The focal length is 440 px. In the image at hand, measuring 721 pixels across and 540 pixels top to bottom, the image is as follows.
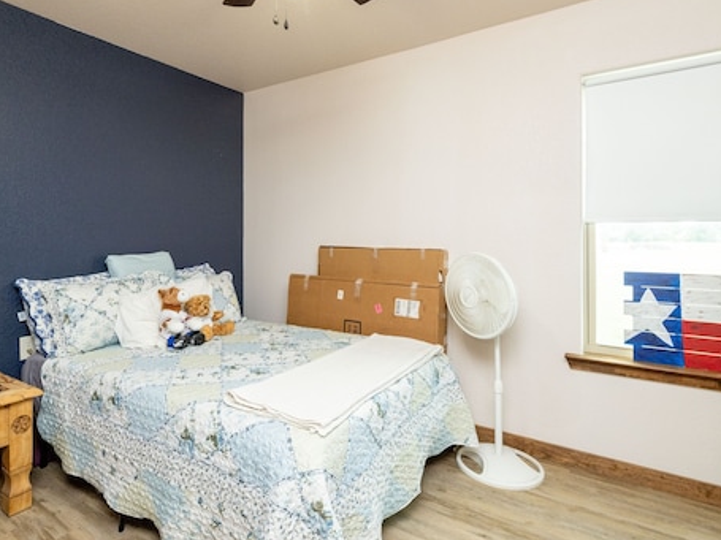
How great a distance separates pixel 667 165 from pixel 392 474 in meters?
2.02

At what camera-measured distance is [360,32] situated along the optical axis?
2.61 m

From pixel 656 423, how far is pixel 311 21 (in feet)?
9.29

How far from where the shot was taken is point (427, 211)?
9.60ft

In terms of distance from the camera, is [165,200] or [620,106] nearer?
[620,106]

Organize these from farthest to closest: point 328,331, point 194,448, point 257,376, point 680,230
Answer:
point 328,331 → point 680,230 → point 257,376 → point 194,448

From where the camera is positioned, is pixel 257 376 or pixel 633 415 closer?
pixel 257 376

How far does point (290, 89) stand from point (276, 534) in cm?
308

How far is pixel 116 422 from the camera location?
1.84m

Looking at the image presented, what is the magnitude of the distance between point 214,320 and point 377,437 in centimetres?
139

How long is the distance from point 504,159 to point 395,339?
126cm

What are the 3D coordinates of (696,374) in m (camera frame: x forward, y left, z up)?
(2.28, -1.60, -0.49)

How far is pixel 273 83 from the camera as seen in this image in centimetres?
345

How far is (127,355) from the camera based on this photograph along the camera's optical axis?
2.22 meters

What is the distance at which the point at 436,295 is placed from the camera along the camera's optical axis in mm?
2740

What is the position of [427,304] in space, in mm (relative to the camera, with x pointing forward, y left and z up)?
(2756, -398, -208)

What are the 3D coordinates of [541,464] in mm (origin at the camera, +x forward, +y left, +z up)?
(2574, -982, -1068)

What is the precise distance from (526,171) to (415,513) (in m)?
1.90

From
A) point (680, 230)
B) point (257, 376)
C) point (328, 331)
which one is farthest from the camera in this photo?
point (328, 331)

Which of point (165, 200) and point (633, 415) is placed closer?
point (633, 415)

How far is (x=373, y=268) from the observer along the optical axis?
120 inches

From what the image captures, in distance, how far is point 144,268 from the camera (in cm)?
278

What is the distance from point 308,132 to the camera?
11.0 feet
